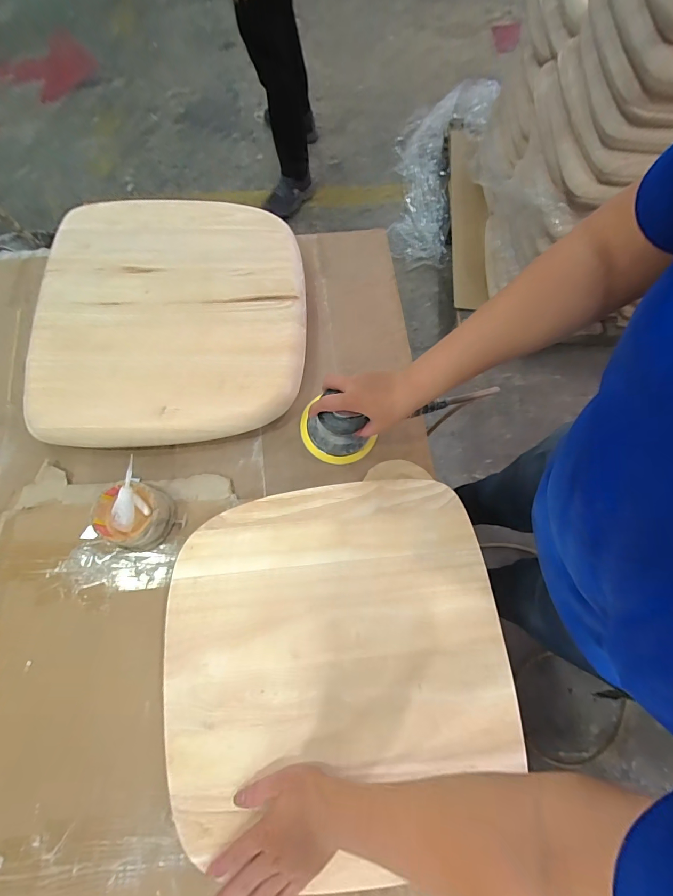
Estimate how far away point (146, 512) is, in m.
0.489
